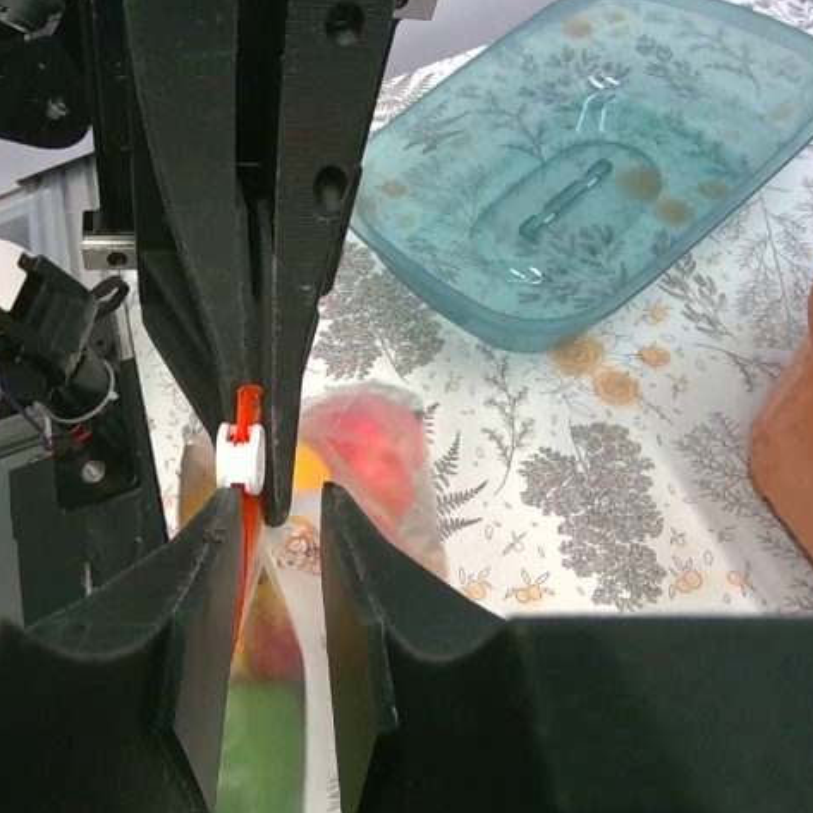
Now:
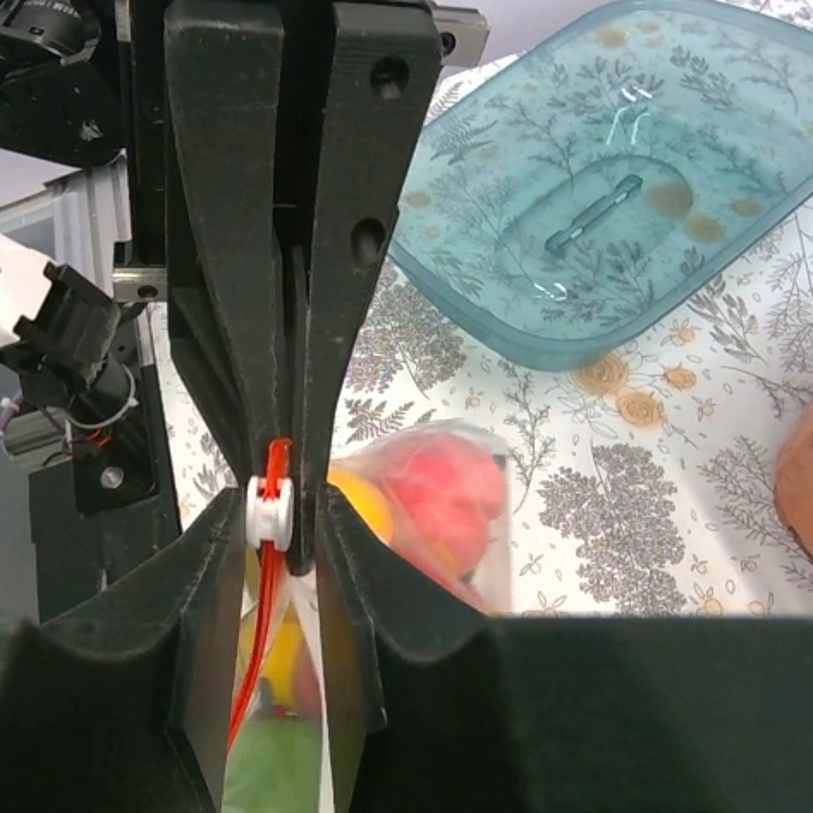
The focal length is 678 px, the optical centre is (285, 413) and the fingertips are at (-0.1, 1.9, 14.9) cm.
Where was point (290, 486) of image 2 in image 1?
[261, 432]
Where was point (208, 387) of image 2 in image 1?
[180, 347]
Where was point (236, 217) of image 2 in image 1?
[199, 166]
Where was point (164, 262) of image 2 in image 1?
[132, 226]
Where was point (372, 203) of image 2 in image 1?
[333, 151]
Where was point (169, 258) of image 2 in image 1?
[136, 221]
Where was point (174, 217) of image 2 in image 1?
[140, 177]
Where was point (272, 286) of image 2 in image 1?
[238, 236]
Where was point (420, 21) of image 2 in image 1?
out of view
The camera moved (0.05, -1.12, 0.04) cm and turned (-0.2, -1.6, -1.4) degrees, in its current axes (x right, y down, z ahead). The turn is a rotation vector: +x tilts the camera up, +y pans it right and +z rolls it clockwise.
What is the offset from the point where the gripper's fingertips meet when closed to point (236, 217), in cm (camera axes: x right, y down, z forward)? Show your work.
Match in image 1: (199, 166)
Lens distortion: small
Without the rotation = (199, 166) rotated by (0.2, 1.6, 1.4) degrees = (224, 162)
Shift in y = 162 - 217 = -55 px
Pixels from centre = 162 - 413 = -251 px
Depth = (focal length * move down - pixels from centre * move ahead) / shift = (678 * (-1.12) - (-251) * 0.04) / (-55) = (-759.36 - (-10.04)) / (-55) = -749.32 / (-55) = 13.6 cm
Right of the camera = (x - centre x) * depth / focal length = (236 - 285) * 13.6 / 678 = -1.0 cm
Down from the camera = (y - centre y) * depth / focal length = (217 - 413) * 13.6 / 678 = -3.9 cm
Offset = (right, down, depth) - fingertips = (-1.0, -3.9, 13.6) - (-0.1, 1.9, 14.9) = (-0.9, -5.8, -1.3) cm
Is that point where the fingertips would close? no
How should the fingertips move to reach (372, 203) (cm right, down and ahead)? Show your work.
Match in image 1: (333, 151)
Lens distortion: small
Without the rotation = (333, 151) rotated by (0.2, 1.6, 1.4) degrees = (359, 149)
Shift in y = 149 - 203 = -54 px
Pixels from centre = 149 - 413 = -264 px
Depth = (focal length * move down - pixels from centre * move ahead) / shift = (678 * (-1.12) - (-264) * 0.04) / (-54) = (-759.36 - (-10.56)) / (-54) = -748.8 / (-54) = 13.9 cm
Right of the camera = (x - centre x) * depth / focal length = (372 - 285) * 13.9 / 678 = 1.8 cm
Down from the camera = (y - centre y) * depth / focal length = (203 - 413) * 13.9 / 678 = -4.3 cm
Offset = (right, down, depth) - fingertips = (1.8, -4.3, 13.9) - (-0.1, 1.9, 14.9) = (1.9, -6.2, -1.0) cm
Is that point where the fingertips would close? no
